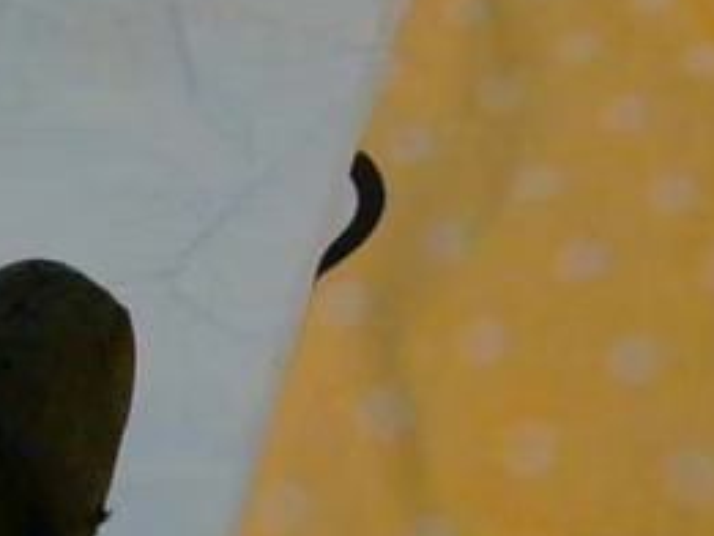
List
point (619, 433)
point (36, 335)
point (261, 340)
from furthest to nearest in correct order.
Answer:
1. point (261, 340)
2. point (619, 433)
3. point (36, 335)

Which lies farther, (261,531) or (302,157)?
(302,157)

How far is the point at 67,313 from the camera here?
3.74 inches

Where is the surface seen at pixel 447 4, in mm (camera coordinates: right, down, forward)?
(25, -72, 299)

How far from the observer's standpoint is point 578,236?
0.25 m

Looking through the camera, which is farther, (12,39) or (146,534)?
(12,39)

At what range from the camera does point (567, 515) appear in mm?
216

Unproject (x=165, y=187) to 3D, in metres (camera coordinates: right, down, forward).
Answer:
(-0.053, -0.023, 0.313)

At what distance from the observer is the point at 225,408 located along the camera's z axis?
266 mm

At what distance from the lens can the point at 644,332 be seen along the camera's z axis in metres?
0.23

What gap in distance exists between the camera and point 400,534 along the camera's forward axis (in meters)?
0.23

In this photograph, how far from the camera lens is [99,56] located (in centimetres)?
35.9

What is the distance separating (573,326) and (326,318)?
5.6 cm

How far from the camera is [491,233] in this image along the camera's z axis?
255 mm

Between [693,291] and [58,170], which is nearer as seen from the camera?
[693,291]

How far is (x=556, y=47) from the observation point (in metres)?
0.28

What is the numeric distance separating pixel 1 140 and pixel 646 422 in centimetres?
21.8

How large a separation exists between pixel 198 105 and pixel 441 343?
0.422ft

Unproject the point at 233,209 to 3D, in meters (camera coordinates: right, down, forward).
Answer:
(-0.033, -0.016, 0.302)

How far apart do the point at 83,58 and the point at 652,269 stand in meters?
0.21

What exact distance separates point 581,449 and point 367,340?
5.4cm

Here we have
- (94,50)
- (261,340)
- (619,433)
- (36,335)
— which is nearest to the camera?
(36,335)

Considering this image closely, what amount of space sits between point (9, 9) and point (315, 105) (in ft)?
0.45
